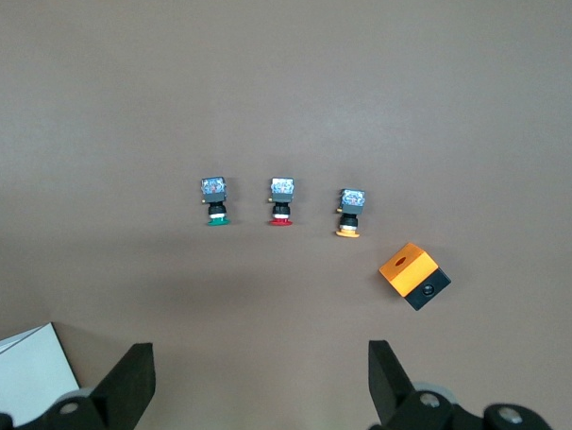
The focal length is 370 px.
the yellow button at pixel (350, 214) distance from viewpoint (meters) = 0.603
the point at (524, 95) depth estimate (meters) = 0.591
camera-to-point at (111, 79) distance (meters) = 0.598
depth at the point at (514, 361) (meters) = 0.653
the point at (266, 238) camera distance (meters) = 0.630
the point at (241, 16) depth estimate (meters) = 0.581
the point at (15, 10) z-depth (meters) = 0.585
the point at (376, 128) observed depth (meters) = 0.602
